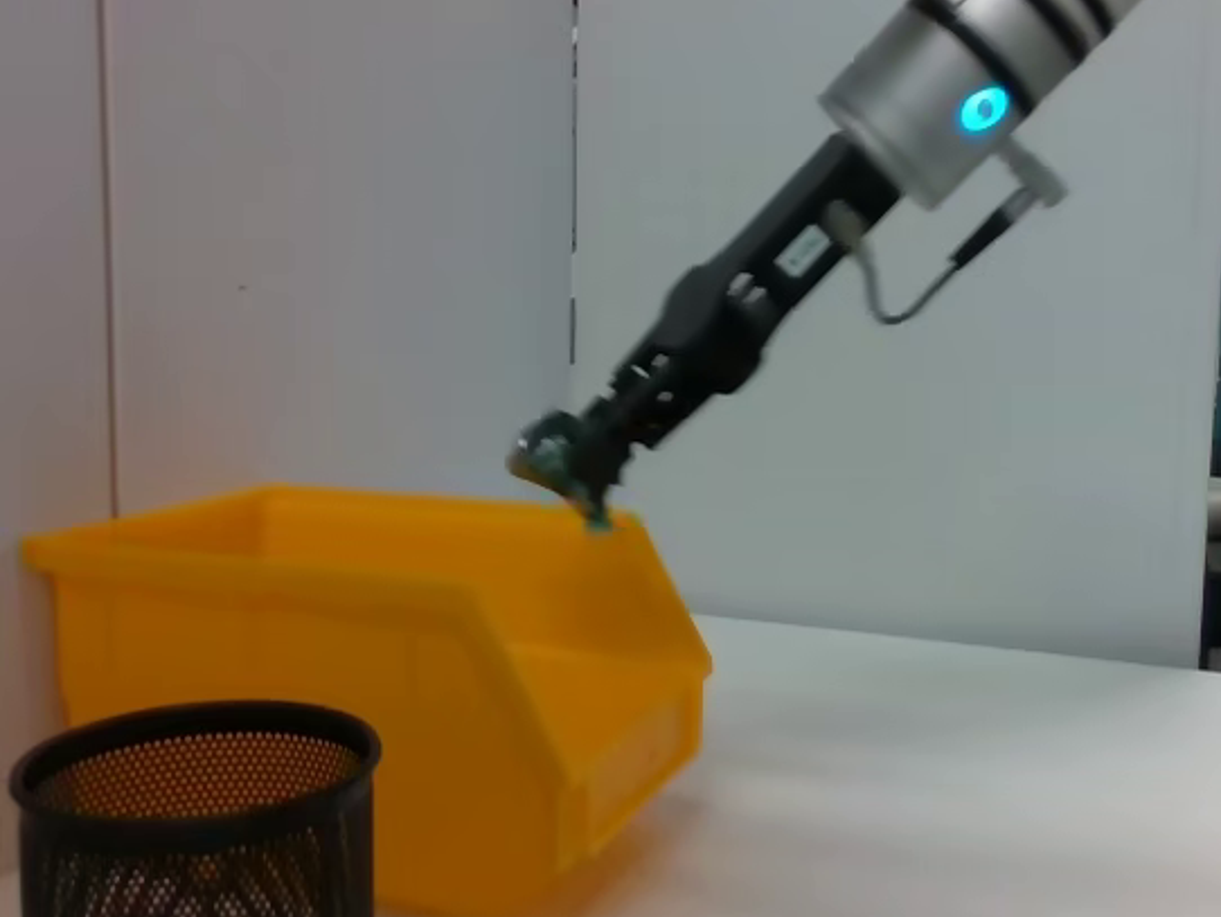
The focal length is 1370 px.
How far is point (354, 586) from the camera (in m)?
0.453
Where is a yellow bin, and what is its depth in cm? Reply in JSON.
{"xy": [384, 627], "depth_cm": 45.3}
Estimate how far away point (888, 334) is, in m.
0.840
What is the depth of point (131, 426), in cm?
54.8
